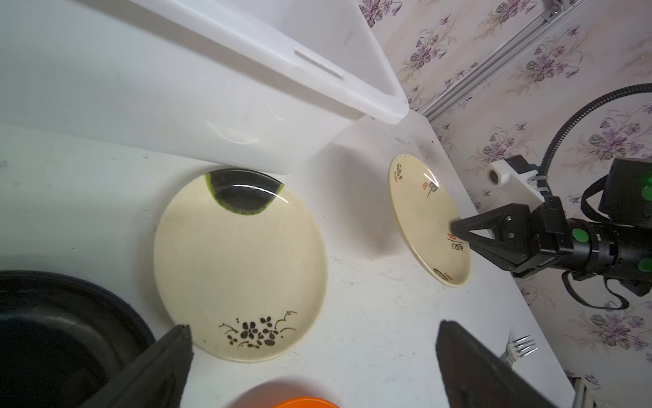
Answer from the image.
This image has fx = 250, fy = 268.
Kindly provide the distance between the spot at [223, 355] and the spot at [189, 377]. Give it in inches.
1.0 inches

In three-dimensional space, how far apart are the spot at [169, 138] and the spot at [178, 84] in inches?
2.3 inches

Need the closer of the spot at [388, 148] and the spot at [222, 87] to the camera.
the spot at [222, 87]

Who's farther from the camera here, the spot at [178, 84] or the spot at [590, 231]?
the spot at [590, 231]

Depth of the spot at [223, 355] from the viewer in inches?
6.6 inches

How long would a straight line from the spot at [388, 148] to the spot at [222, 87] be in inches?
16.3 inches

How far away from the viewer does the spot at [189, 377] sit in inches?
6.5 inches

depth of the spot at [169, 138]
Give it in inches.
7.6 inches

